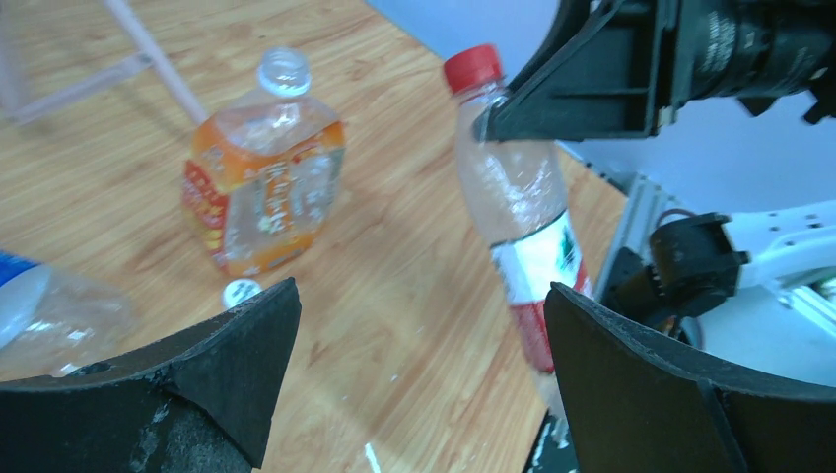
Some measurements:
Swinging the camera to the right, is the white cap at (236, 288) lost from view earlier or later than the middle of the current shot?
Earlier
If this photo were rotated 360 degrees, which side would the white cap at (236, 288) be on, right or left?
Left
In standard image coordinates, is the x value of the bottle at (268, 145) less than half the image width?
Yes
